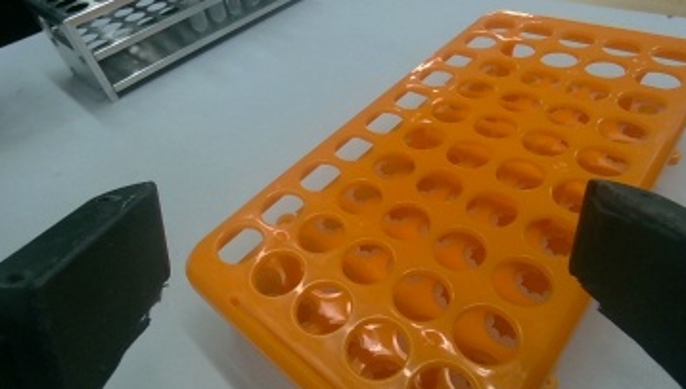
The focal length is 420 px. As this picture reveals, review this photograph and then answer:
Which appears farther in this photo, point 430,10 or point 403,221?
point 430,10

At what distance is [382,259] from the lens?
149mm

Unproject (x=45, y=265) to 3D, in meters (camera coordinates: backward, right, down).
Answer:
(-0.059, -0.043, 0.010)

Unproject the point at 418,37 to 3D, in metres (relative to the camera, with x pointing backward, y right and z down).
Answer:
(-0.361, 0.065, -0.136)

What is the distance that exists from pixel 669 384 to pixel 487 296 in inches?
3.44

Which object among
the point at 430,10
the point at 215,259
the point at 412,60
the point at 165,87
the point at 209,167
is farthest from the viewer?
the point at 430,10

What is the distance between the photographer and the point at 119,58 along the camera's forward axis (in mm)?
354

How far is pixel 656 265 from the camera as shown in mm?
69

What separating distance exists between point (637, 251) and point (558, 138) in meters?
0.12

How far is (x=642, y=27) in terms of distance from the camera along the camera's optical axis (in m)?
0.32

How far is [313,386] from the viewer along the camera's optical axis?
12.2cm

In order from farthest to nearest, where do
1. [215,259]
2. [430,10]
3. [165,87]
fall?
[430,10] > [165,87] > [215,259]

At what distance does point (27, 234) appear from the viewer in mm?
256

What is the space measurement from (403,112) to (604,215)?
0.14 metres

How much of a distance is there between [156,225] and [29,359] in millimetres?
31

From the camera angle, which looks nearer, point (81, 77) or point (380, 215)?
point (380, 215)

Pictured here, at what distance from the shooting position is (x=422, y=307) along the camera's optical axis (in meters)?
0.13

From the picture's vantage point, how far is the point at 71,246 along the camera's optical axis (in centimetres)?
6.3

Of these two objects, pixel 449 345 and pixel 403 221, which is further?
pixel 403 221

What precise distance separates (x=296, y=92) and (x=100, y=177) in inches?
6.03

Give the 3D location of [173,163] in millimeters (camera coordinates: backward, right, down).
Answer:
(-286, -117, -21)

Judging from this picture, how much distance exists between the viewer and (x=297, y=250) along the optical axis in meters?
0.15

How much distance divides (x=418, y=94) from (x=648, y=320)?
0.16 meters
